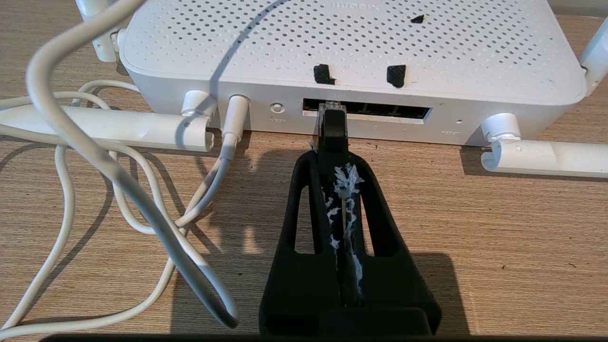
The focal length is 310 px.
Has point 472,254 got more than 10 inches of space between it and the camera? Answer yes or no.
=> No
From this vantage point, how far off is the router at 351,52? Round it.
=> About 13 centimeters
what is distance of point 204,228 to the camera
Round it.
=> About 13 centimeters
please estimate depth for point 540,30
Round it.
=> About 14 centimeters
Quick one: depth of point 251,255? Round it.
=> About 13 centimeters
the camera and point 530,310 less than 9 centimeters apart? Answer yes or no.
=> No
